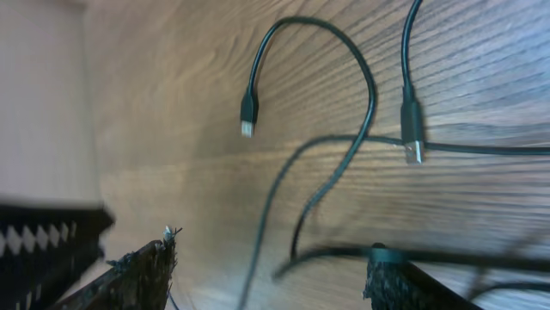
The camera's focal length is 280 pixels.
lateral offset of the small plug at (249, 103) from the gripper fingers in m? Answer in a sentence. In the left-right direction, the small plug at (249, 103) is displaced from the claw by 0.024 metres left.
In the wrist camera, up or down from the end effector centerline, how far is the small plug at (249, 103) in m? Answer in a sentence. In gripper coordinates, the vertical delta from the gripper's pointing axis to the small plug at (249, 103) is 0.002 metres up.
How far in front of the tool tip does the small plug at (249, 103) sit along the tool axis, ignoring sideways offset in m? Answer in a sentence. Depth-wise, along the approach, the small plug at (249, 103) lies in front of the fingers by 0.198 metres.
